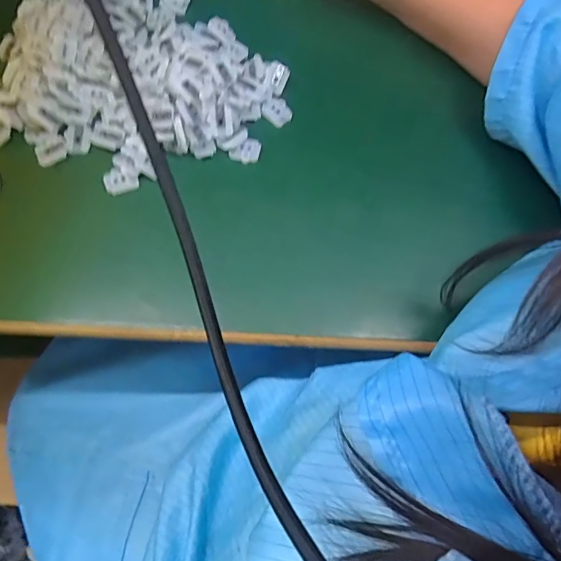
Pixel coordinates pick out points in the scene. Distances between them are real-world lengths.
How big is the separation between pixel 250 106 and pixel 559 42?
0.205 meters

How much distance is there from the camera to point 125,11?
1.163 ft

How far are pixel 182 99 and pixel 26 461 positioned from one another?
333 mm

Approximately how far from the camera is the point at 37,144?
0.306m

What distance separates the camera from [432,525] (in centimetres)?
15.1

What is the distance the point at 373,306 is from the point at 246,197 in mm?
209

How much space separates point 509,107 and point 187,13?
26.1 centimetres

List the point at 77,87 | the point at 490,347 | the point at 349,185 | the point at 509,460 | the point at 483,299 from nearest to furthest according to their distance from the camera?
the point at 509,460 → the point at 490,347 → the point at 483,299 → the point at 77,87 → the point at 349,185

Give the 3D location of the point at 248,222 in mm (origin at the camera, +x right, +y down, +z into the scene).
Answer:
(-38, -69, 529)

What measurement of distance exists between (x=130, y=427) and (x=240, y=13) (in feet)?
1.192

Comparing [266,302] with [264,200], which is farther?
[266,302]

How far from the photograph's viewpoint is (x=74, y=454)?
366 mm

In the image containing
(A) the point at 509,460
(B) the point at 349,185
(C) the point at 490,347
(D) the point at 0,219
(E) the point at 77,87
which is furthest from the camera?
(D) the point at 0,219

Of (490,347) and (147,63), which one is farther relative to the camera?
(147,63)

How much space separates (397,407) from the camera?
166 millimetres

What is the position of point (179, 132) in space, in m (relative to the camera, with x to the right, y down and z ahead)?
(-0.070, -0.101, 0.303)

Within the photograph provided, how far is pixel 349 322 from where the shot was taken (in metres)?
0.582

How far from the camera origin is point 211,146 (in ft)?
1.021

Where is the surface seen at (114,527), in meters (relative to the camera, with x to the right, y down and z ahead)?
(-0.128, 0.190, 0.331)

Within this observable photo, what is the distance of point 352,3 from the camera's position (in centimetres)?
37.2

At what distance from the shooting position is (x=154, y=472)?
0.356 meters

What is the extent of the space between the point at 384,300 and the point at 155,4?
38.9cm

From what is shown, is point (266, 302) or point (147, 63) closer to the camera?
point (147, 63)
